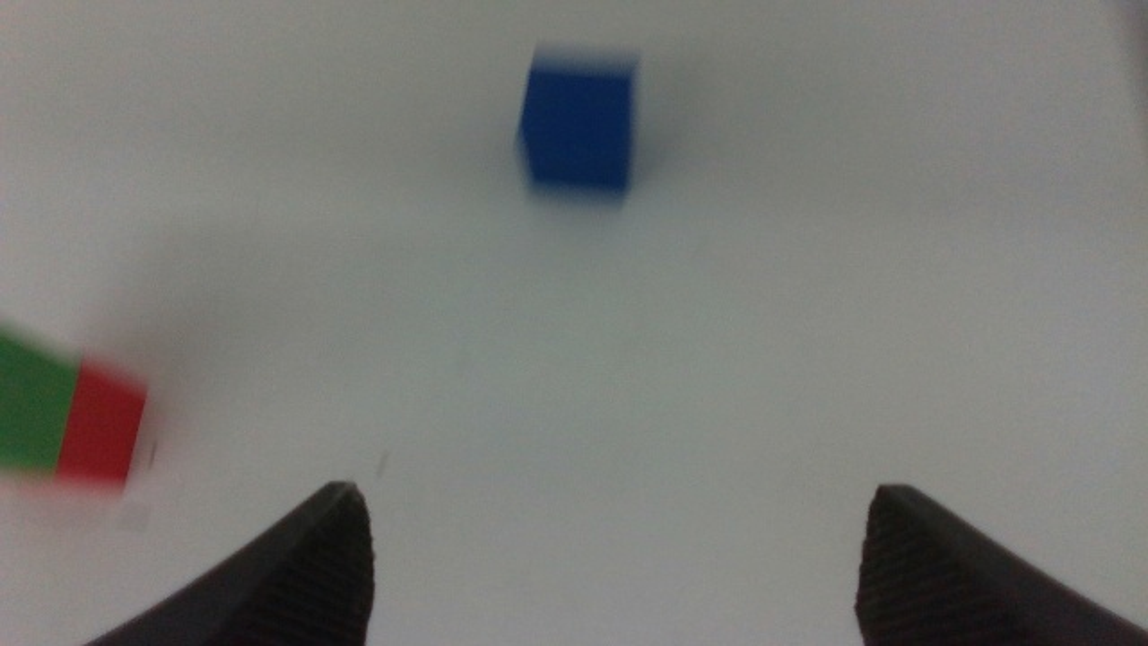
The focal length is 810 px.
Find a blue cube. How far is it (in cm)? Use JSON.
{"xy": [580, 122], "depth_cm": 36.6}
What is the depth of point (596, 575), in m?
0.335
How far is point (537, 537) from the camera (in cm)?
34.2
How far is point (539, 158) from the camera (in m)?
0.380
